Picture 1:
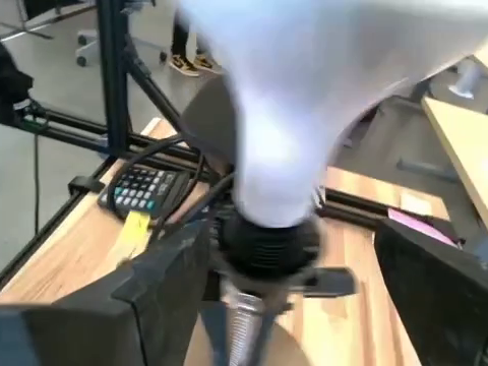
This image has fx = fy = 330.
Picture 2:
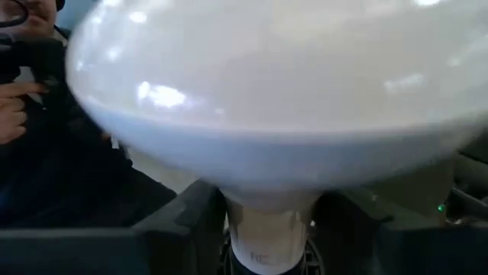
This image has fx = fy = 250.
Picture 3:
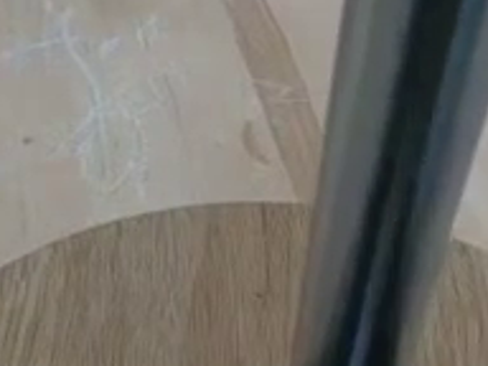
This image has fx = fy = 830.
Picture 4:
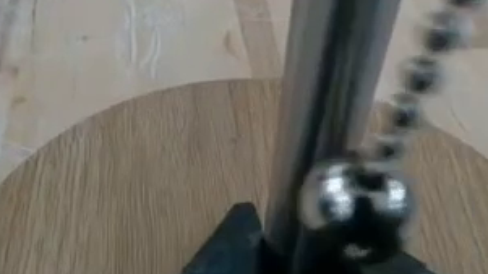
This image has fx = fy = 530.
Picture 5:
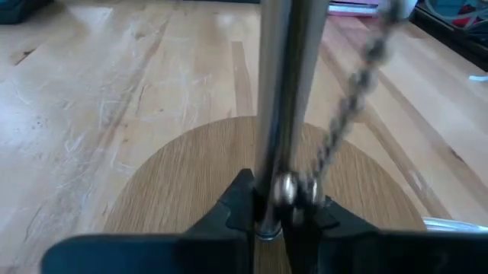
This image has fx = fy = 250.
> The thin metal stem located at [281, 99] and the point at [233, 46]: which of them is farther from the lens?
The point at [233, 46]
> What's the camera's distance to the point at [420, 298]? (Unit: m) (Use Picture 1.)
Roughly 0.077 m
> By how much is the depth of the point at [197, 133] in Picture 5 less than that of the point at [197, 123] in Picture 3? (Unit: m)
0.044 m
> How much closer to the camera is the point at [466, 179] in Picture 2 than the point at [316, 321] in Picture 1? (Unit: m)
0.305 m
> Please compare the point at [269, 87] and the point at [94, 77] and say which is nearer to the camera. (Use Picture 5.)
The point at [269, 87]
